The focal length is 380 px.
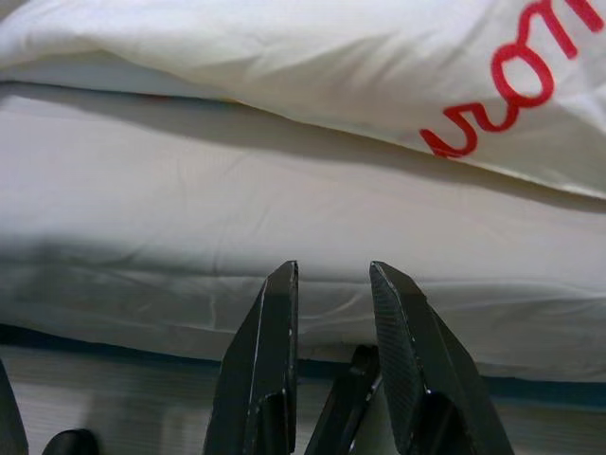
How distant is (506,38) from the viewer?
0.128 metres

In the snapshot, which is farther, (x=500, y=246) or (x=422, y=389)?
(x=500, y=246)

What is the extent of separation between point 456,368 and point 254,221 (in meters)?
0.106

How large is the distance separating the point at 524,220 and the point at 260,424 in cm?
13.6

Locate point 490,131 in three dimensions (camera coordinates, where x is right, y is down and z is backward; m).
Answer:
(0.068, -0.033, -0.142)

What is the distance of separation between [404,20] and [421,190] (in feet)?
0.213

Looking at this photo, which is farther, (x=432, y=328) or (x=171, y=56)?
(x=171, y=56)

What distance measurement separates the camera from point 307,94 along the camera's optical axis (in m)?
0.143

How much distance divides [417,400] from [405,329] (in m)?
0.014

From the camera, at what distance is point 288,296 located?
87 mm

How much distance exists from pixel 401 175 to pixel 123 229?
122mm

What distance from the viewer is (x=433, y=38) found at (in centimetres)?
12.9

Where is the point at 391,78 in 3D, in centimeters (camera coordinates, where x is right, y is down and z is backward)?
(3.0, -5.0, -13.5)

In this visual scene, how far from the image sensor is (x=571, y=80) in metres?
0.129

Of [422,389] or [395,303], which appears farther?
[395,303]

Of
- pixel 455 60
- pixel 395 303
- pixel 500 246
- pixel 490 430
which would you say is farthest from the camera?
pixel 500 246

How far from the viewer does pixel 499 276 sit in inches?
6.09

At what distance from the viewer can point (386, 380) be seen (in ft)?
0.299

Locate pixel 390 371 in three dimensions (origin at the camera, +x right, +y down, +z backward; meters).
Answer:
(0.019, 0.034, -0.088)

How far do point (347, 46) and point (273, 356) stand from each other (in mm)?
107

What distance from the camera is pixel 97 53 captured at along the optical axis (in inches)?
6.06

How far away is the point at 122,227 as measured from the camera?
0.543ft

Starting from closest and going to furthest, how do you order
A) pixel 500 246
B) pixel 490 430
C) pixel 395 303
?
pixel 490 430 → pixel 395 303 → pixel 500 246
